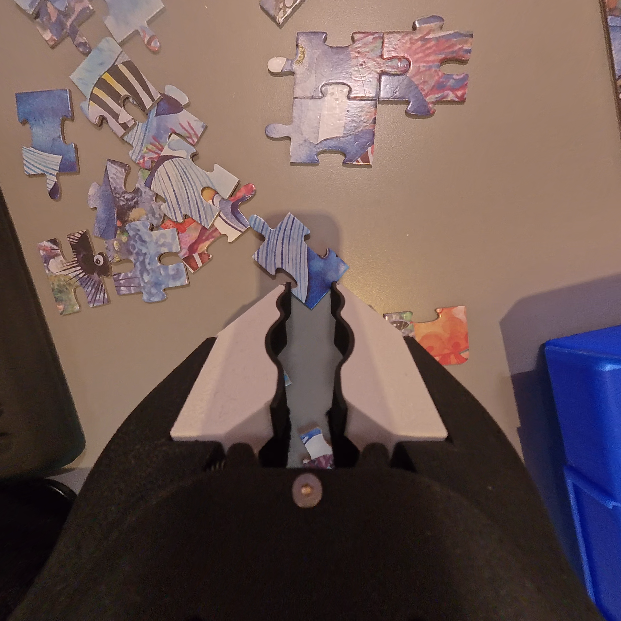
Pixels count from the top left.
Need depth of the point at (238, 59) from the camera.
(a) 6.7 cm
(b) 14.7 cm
b
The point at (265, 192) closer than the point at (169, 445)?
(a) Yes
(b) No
b
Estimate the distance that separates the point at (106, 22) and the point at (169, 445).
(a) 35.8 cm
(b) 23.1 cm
b
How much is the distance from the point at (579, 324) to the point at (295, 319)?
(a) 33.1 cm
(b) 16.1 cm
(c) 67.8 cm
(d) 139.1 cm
b
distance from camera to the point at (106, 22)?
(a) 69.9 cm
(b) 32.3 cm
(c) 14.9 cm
c
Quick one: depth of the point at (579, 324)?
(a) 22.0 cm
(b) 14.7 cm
b
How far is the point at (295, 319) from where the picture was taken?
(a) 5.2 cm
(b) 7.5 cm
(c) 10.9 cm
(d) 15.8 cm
d
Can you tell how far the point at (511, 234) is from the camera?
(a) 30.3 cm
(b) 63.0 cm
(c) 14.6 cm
c
